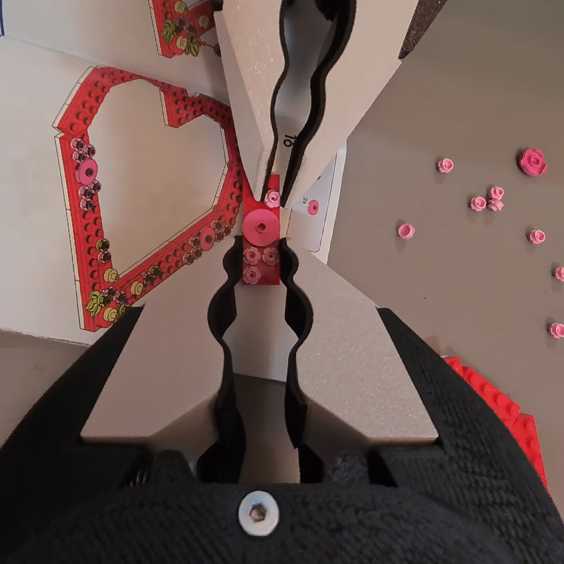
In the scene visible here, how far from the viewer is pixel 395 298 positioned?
0.571 ft

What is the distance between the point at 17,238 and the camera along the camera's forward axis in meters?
0.135

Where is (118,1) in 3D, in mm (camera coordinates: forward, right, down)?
(150, -74, -128)

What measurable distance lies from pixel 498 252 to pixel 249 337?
142mm

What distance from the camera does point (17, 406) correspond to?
0.128 m

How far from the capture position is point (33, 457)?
2.34 inches

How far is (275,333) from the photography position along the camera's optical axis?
0.513 ft

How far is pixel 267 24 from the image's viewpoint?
107mm

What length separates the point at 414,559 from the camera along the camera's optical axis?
0.157 feet

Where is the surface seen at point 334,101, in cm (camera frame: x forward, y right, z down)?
(12.0, 1.8, -6.3)

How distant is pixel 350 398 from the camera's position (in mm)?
73

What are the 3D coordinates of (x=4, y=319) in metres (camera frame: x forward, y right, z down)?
(0.130, -0.108, 0.014)

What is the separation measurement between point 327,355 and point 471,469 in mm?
33

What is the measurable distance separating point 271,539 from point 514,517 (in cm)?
3.8

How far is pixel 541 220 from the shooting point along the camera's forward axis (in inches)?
8.02
